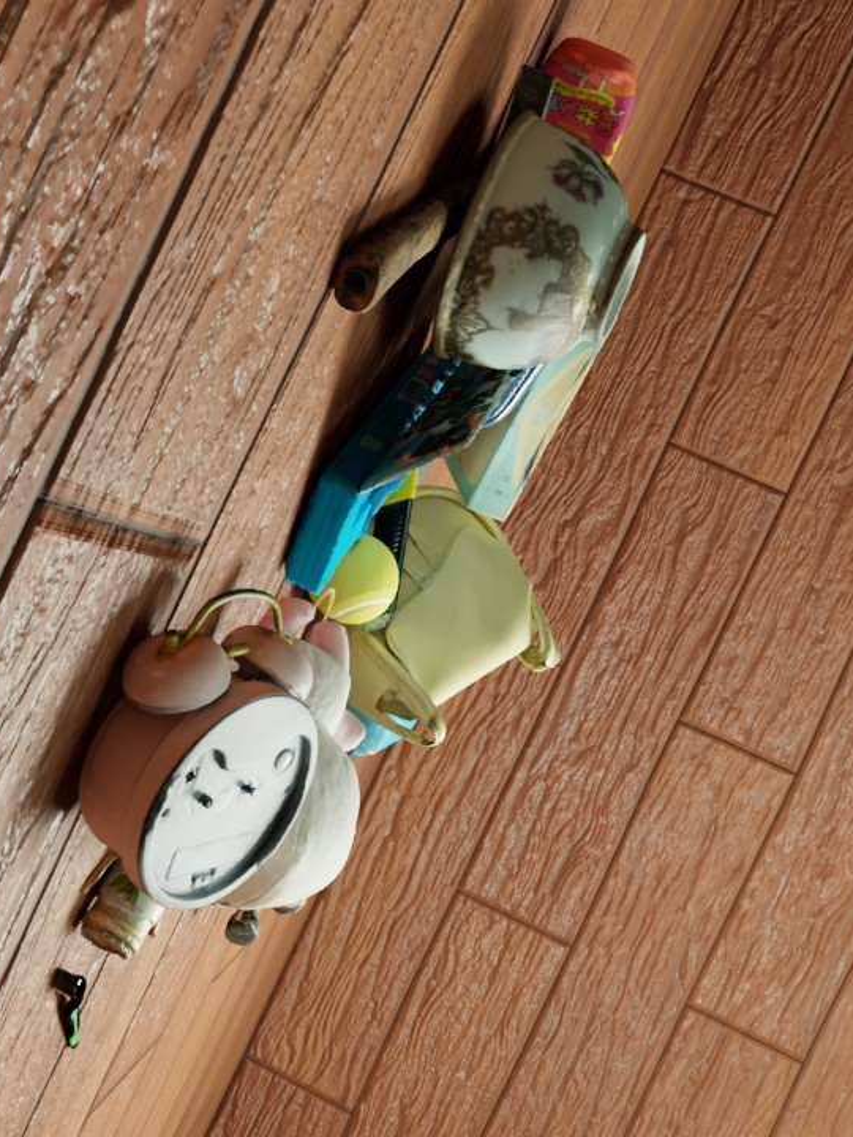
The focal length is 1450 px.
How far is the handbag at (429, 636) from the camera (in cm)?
114.6
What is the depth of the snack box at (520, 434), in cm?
120.7
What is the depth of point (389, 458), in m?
0.952
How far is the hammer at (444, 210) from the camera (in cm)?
84.9
